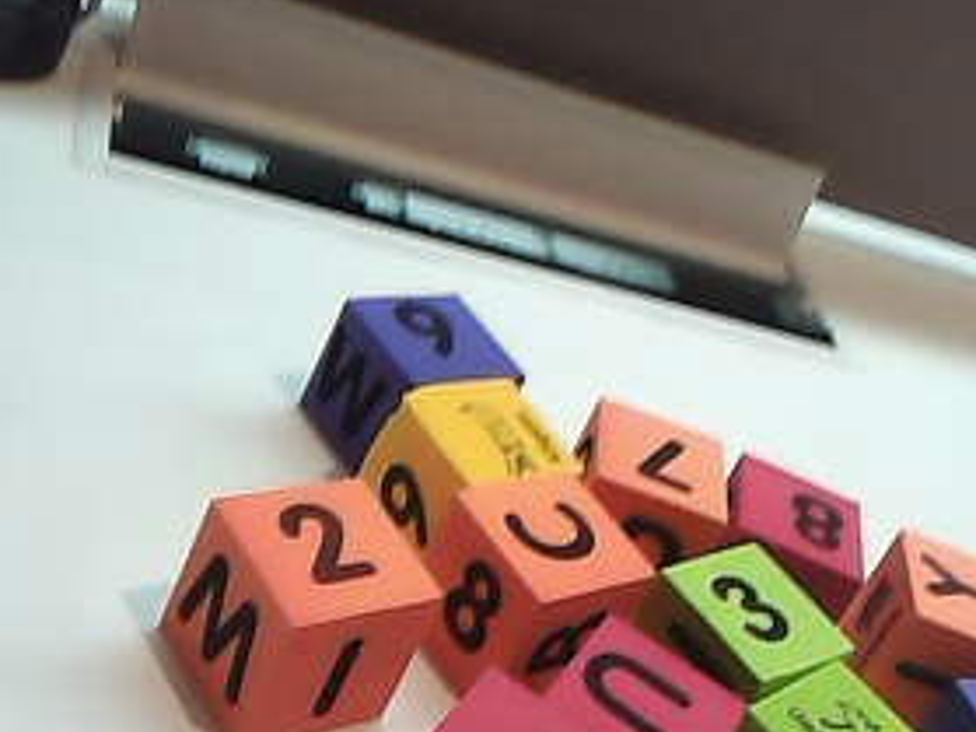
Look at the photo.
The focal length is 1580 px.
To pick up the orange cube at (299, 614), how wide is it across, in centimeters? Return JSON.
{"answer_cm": 7.8}
